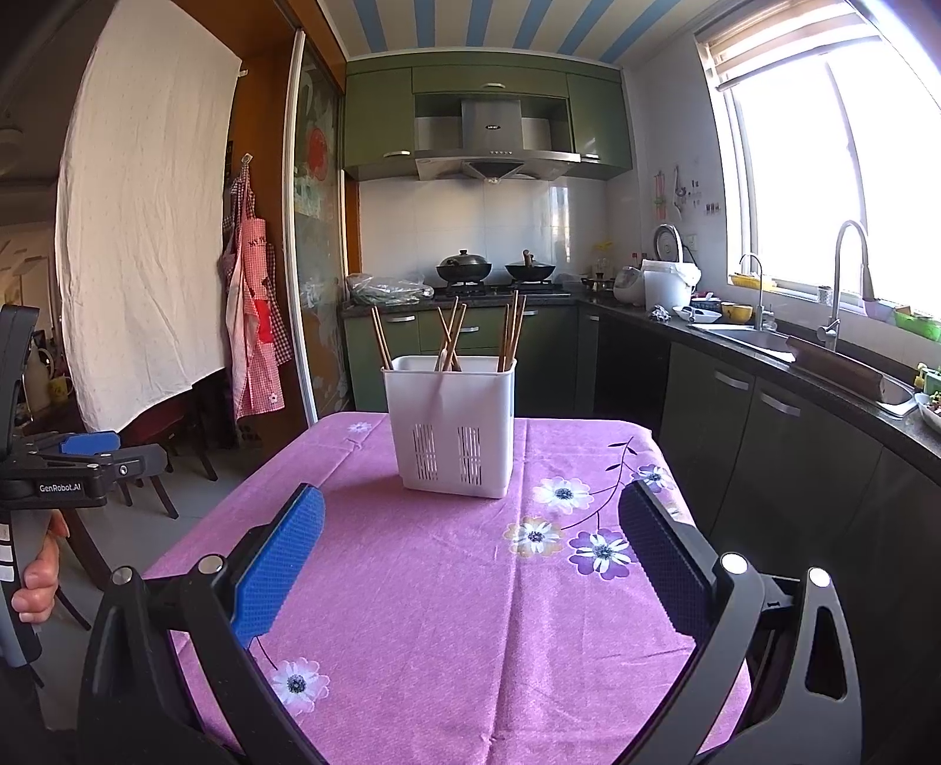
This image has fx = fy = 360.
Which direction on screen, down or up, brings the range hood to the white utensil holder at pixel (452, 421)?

down

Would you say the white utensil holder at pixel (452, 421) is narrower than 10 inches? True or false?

True.

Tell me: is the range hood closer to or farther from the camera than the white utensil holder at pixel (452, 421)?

farther

